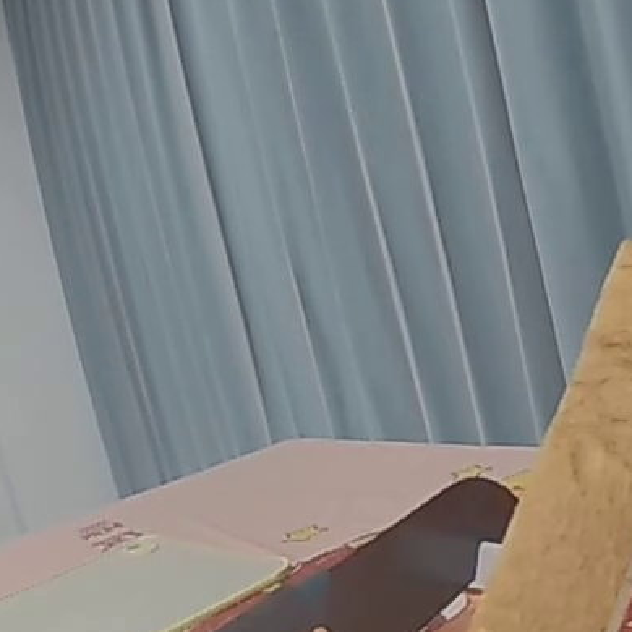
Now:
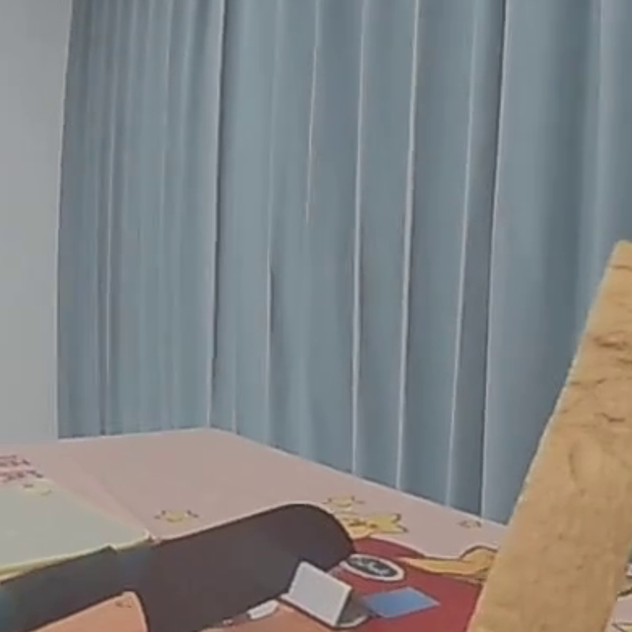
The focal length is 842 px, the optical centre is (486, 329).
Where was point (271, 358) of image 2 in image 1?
[317, 359]
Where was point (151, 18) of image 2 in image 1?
[100, 58]
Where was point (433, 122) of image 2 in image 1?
[425, 74]
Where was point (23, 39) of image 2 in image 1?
out of view
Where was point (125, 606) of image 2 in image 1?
out of view
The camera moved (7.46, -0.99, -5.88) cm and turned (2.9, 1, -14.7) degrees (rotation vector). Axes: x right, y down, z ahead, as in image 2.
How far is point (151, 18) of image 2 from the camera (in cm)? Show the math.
Same point in image 1: (100, 58)
Lens distortion: too large to triangulate
Estimated depth ≈ 282.6 cm
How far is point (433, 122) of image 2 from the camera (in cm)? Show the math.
Same point in image 1: (425, 74)
Lens distortion: too large to triangulate
Estimated depth ≈ 156.0 cm
